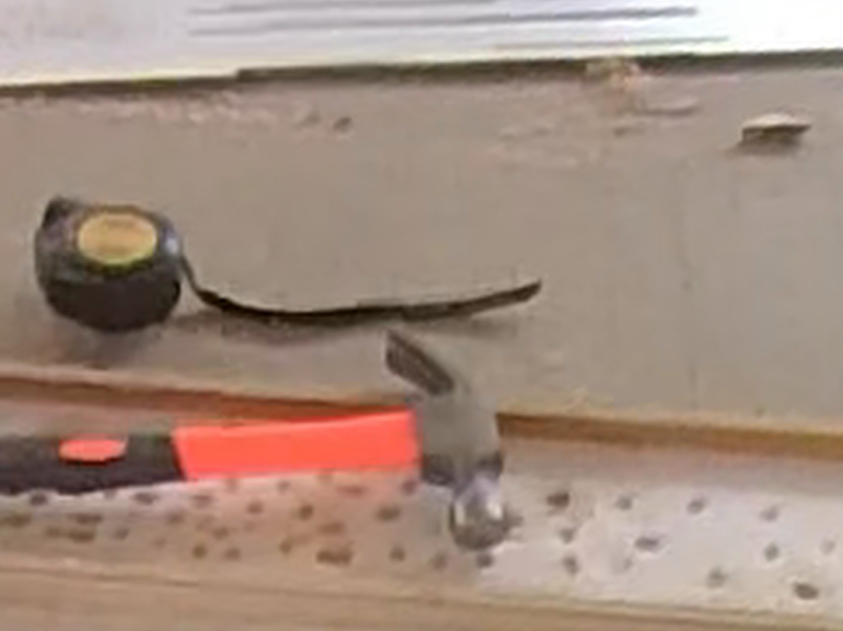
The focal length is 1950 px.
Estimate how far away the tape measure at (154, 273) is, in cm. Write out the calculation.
Endpoints: (32, 236), (535, 298)
True span ≈ 22.3 cm
Span in pixels = sqrt((535 - 32)^2 + (298 - 236)^2) = 507 px
Distance = focal length * true span / span in pixels = 1950 * 22.3 / 507 = 85.8 cm
